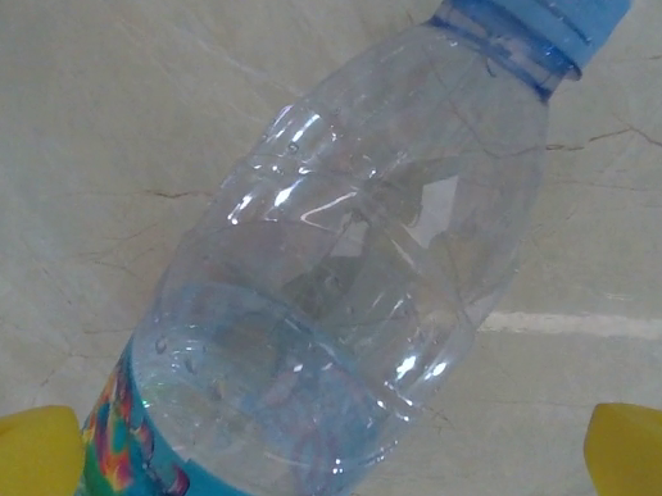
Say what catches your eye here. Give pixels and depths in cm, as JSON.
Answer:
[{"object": "bottle", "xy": [336, 317], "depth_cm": 10.5}]

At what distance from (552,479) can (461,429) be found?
3.6 cm

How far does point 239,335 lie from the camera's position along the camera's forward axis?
0.102m

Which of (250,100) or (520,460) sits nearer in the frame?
(250,100)

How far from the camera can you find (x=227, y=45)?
139 mm

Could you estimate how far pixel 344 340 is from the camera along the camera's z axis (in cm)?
10.8

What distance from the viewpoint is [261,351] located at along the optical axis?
0.104 metres

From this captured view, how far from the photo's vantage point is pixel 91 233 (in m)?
0.168

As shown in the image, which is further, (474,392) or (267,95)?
(474,392)

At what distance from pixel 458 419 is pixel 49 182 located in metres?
0.157

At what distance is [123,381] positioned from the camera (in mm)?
113

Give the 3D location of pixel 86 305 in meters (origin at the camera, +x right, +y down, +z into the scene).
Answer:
(-0.088, 0.021, 0.179)

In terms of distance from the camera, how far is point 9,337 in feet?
0.629

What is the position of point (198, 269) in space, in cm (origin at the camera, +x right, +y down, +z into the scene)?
(-2.7, 0.4, 10.2)

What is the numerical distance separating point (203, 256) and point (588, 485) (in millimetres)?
151

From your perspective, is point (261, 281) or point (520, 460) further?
point (520, 460)

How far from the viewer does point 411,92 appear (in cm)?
9.1
